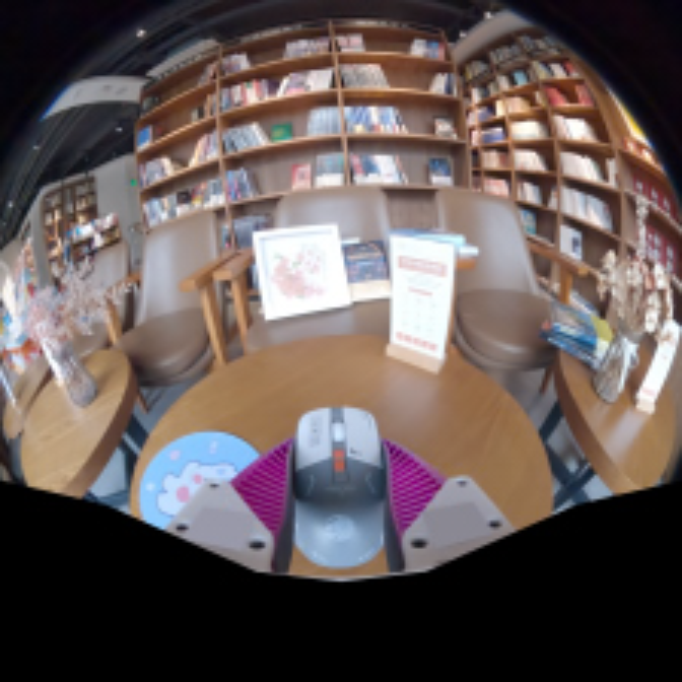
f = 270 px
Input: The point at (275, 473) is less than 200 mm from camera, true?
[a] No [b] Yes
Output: [b]
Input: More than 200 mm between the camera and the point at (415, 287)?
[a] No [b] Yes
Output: [b]
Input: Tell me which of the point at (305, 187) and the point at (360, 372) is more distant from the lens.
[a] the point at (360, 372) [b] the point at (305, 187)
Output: [b]
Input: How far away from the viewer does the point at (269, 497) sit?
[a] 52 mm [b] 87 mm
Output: [b]
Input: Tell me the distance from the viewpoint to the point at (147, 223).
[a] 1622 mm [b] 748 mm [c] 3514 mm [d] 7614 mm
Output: [a]
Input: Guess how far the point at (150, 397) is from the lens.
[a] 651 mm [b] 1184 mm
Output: [b]
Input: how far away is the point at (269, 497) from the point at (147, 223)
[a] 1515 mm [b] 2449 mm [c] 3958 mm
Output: [b]
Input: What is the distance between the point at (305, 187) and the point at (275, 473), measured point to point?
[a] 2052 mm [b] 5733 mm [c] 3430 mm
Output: [a]
